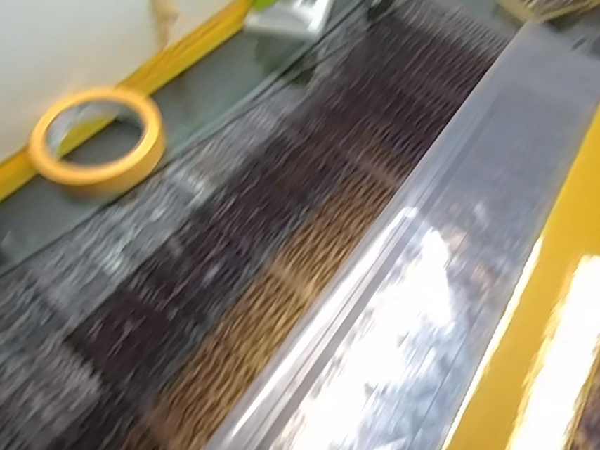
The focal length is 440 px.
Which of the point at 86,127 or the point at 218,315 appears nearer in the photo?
the point at 218,315

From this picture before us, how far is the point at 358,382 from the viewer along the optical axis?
267 millimetres

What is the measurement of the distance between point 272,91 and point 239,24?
9.9 cm

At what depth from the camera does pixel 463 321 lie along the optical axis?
28.8 centimetres

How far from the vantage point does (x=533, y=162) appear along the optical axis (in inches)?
14.52

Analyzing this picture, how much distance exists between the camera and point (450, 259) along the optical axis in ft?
1.02

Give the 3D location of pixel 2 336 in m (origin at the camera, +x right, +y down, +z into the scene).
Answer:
(-0.190, 0.071, 0.280)

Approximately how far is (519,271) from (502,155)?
10.9 cm

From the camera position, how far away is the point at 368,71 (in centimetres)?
43.0

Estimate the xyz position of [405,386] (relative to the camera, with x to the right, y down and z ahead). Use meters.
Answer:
(0.064, 0.098, 0.265)

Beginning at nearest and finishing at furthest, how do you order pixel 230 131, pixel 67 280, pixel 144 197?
1. pixel 67 280
2. pixel 144 197
3. pixel 230 131

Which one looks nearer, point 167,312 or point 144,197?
point 167,312

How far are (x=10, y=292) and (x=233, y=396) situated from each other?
0.558 ft

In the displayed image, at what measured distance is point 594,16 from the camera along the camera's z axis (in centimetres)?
49.5

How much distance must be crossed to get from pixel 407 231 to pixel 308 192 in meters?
0.08

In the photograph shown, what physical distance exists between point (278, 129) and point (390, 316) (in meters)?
0.19

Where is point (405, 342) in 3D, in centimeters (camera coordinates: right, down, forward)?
(6.7, 7.5, 28.0)

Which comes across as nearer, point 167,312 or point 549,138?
point 167,312

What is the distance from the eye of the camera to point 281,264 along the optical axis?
0.31m

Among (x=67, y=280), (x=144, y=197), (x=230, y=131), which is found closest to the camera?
(x=67, y=280)

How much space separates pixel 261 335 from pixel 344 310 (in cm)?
5.7

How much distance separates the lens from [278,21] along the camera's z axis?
445mm

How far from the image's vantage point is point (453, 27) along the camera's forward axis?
1.546 ft
